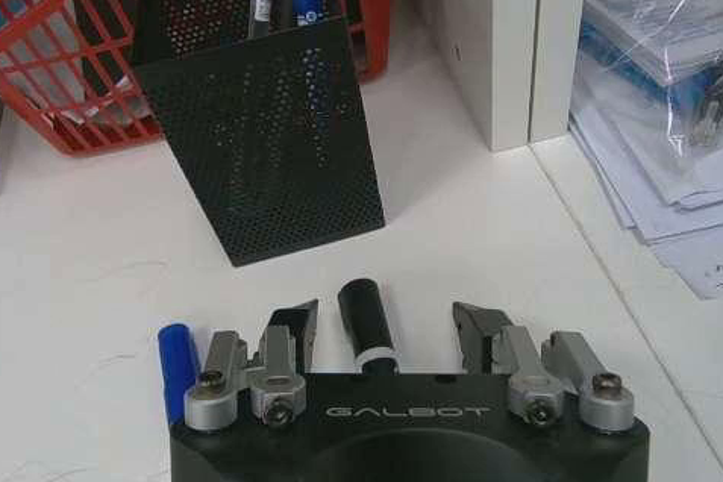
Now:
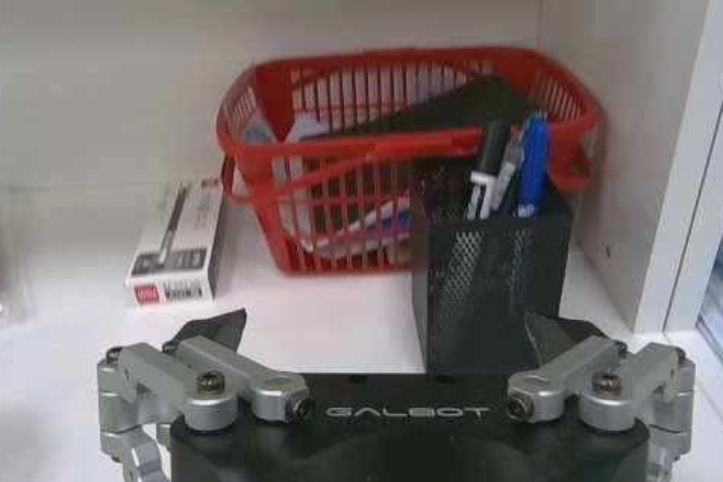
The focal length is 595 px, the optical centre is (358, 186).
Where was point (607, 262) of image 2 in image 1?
[459, 68]
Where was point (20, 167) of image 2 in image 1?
out of view
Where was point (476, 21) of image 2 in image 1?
out of view
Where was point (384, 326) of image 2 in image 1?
[187, 202]
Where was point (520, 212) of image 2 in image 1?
[300, 21]
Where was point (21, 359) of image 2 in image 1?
out of view
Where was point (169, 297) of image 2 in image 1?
out of view
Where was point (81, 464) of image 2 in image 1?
out of view
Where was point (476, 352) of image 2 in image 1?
[280, 223]
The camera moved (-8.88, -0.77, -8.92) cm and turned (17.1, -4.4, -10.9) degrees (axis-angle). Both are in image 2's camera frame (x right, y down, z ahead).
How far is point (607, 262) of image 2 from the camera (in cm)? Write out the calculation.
Same point in image 1: (459, 68)
Lens distortion: small
Corrected for the turn = (459, 68) rotated by (-17.1, 4.4, 10.9) degrees = (509, 272)
Parallax in x = 509 - 607 = -98 px
Pixels from centre = 509 - 358 = 151 px
Depth = (focal length · move right - pixels from centre · move ahead) / parallax = (595 · (-8.88) - 151 · (-8.92)) / (-98) = (-5283.6 - (-1346.92)) / (-98) = -3936.68 / (-98) = 40.2 cm
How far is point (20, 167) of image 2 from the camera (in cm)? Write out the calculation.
Same point in image 1: out of view, so can't triangulate
Estimated depth ≈ 56.1 cm
